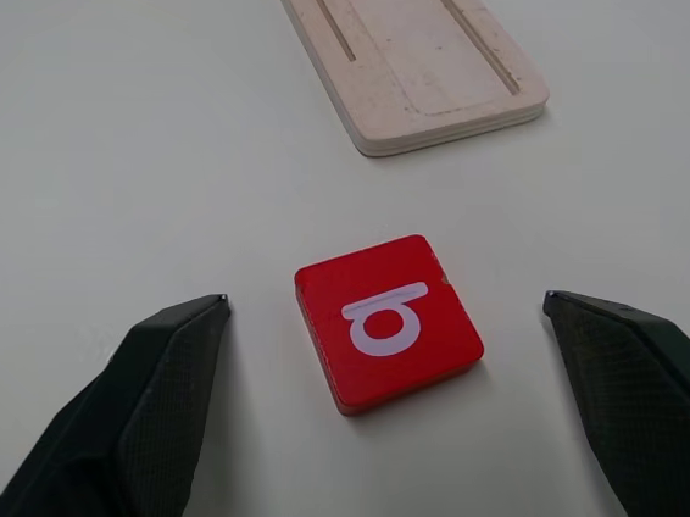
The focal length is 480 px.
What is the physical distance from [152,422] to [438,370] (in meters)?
0.054

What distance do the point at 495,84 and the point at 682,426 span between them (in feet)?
0.359

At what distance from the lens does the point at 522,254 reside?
4.50 inches

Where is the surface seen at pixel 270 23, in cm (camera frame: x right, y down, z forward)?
(-2.4, -7.5, 15.4)

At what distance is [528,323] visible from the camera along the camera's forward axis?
105 millimetres

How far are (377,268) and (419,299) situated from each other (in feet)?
0.037

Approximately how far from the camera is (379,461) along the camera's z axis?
9.0cm

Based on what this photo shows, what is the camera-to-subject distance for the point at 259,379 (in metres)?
0.097

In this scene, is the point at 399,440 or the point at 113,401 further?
the point at 399,440

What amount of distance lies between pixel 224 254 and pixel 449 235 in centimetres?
5.3

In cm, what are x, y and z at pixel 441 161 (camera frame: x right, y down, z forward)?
(2.6, -2.6, 13.0)

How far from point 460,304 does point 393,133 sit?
0.169 feet

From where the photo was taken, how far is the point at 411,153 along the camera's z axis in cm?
13.2

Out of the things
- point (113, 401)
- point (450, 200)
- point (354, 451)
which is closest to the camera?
point (113, 401)

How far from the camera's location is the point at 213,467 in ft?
0.292

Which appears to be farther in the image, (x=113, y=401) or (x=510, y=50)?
(x=510, y=50)

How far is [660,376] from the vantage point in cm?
6.7

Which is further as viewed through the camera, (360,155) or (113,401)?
(360,155)

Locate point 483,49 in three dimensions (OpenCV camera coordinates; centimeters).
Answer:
(4.4, -6.6, 15.1)

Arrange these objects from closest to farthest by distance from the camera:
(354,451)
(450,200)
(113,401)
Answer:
(113,401), (354,451), (450,200)

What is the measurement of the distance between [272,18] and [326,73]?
0.033m

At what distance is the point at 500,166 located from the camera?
13.0 cm

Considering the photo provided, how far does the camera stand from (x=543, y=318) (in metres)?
0.107
